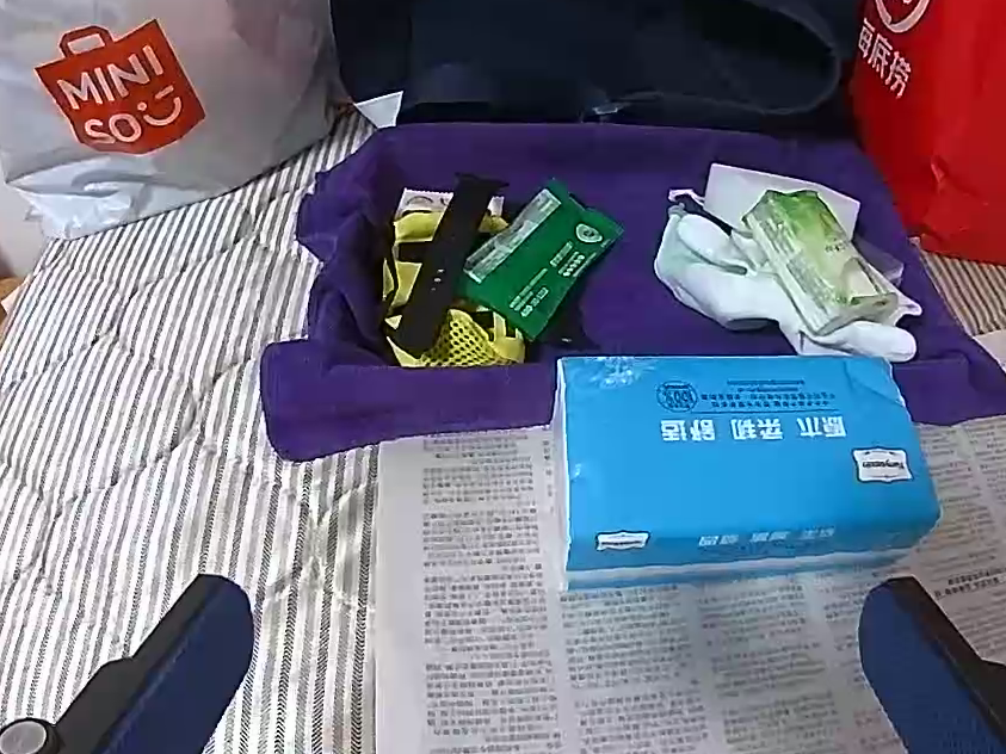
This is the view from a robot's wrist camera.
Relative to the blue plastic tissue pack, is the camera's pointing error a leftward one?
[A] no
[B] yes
[B] yes
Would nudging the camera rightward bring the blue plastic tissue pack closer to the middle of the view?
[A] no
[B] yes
[B] yes
